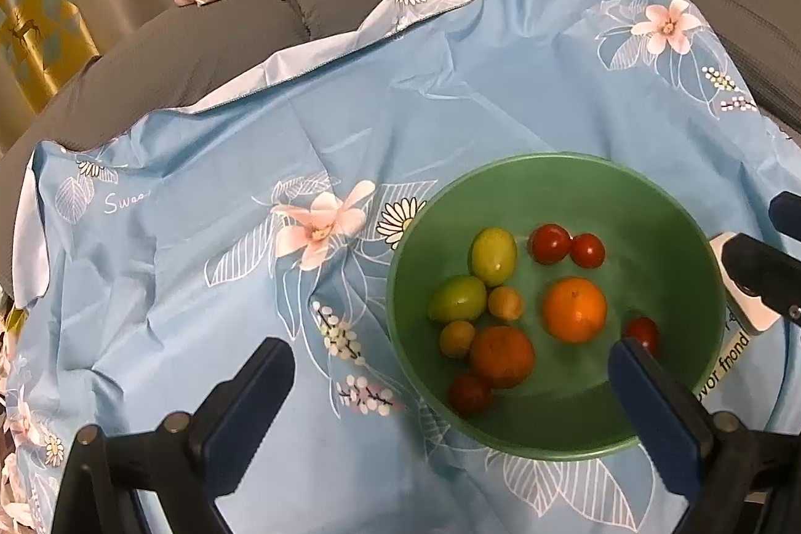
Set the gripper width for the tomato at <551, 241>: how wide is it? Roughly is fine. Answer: 3 cm.
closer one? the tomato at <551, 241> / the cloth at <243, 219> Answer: The tomato.
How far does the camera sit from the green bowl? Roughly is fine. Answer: 25 cm.
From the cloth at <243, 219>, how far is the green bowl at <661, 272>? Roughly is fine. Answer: 40 cm.
